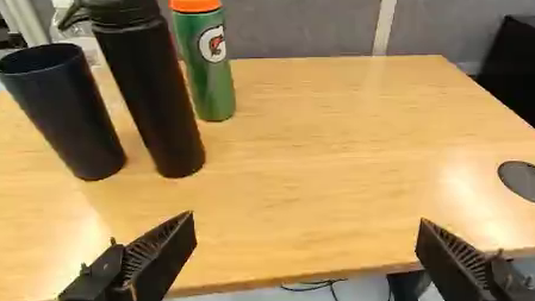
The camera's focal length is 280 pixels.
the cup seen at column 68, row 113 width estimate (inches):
3.4
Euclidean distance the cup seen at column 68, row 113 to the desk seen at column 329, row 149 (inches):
13.9
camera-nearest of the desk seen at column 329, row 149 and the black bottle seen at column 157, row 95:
black bottle
